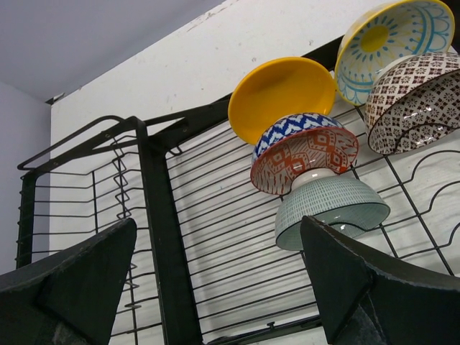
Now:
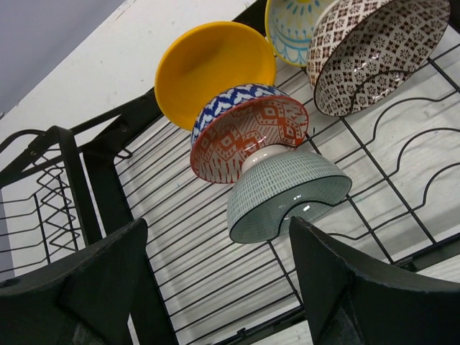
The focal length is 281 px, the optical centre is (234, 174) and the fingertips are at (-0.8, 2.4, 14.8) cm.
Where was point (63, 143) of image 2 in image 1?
[139, 132]
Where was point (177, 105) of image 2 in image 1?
[242, 118]
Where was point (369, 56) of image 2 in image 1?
[418, 107]
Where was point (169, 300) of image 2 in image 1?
[196, 289]
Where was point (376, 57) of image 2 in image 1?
[425, 109]
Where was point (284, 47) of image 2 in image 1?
[344, 86]
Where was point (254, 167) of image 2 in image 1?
[304, 185]
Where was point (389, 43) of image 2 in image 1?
[439, 100]
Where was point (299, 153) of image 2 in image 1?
[345, 179]
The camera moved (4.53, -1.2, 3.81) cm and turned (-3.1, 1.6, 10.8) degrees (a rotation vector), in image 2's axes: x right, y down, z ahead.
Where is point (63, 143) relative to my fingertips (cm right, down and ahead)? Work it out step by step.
In image 1: (139, 132)
Lens distortion: small
Corrected for the turn = (139, 132) rotated by (3.1, -1.6, -10.8) degrees = (122, 136)
Disparity in x = 122 - 63 = 59 px
Pixels from centre = 122 - 234 = -112 px
Depth = (focal length · move right - pixels from centre · move ahead) / disparity = (281 · 4.53 - (-112) · 3.81) / 59 = (1272.93 - (-426.72)) / 59 = 1699.65 / 59 = 28.8 cm
Right of the camera ≈ -17.7 cm
Down from the camera ≈ -3.3 cm
Offset = (right, down, depth) - fingertips = (-17.7, -3.3, 28.8) - (-0.8, 2.4, 14.8) = (-16.9, -5.7, 14.0) cm
Between the fingers? no
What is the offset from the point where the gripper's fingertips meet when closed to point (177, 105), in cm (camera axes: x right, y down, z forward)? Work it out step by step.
In image 1: (242, 118)
Lens distortion: small
Corrected for the turn = (242, 118) rotated by (3.1, -1.6, -10.8) degrees = (222, 102)
Disparity in x = 222 - 177 = 45 px
Pixels from centre = 222 - 234 = -12 px
Depth = (focal length · move right - pixels from centre · move ahead) / disparity = (281 · 4.53 - (-12) · 3.81) / 45 = (1272.93 - (-45.72)) / 45 = 1318.65 / 45 = 29.3 cm
Right of the camera = (x - centre x) · depth / focal length = (177 - 234) · 29.3 / 281 = -5.9 cm
Down from the camera = (y - centre y) · depth / focal length = (105 - 174) · 29.3 / 281 = -7.2 cm
Offset = (right, down, depth) - fingertips = (-5.9, -7.2, 29.3) - (-0.8, 2.4, 14.8) = (-5.1, -9.6, 14.5) cm
Between the fingers? no
